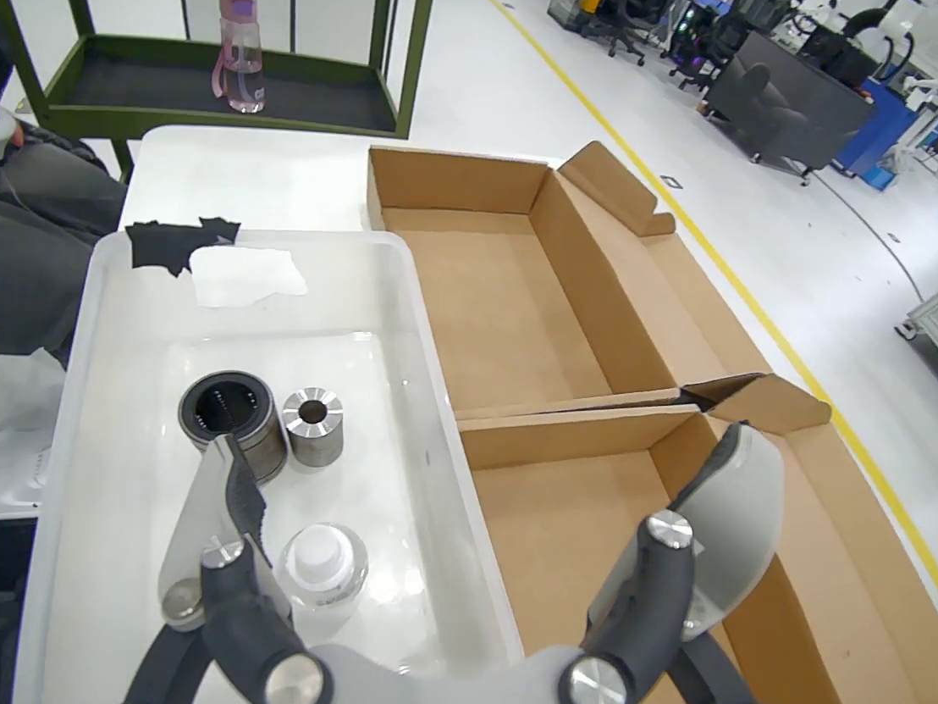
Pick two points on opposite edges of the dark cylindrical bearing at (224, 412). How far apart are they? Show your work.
Physical size: about 6.8 cm
Edge pixels: (186, 392), (286, 445)
Size in pixels = sqrt((286 - 186)^2 + (445 - 392)^2) = 113 px
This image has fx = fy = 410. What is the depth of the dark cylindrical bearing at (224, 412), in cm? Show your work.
Distance from the camera = focal length * physical size / size in pixels = 410 * 6.8 / 113 = 24.7 cm
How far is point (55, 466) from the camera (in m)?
0.175
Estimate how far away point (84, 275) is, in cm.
43.1
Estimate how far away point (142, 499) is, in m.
0.261
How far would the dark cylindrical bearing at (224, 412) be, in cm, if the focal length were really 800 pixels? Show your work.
Distance from the camera = focal length * physical size / size in pixels = 800 * 6.8 / 113 = 48.1 cm
